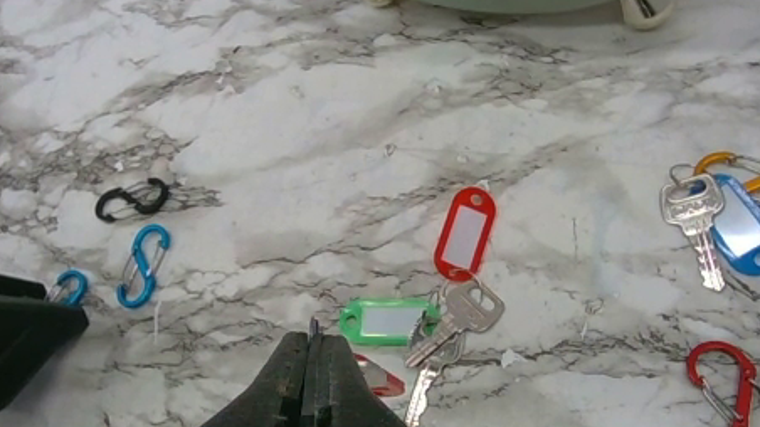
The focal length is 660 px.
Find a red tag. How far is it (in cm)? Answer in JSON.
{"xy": [468, 226], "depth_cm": 32.0}
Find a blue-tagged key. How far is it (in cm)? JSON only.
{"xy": [752, 244], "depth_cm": 27.1}
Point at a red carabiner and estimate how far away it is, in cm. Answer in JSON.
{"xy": [737, 416], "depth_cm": 24.7}
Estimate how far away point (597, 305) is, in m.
0.288
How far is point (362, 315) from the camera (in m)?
0.321
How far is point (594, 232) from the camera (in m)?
0.302
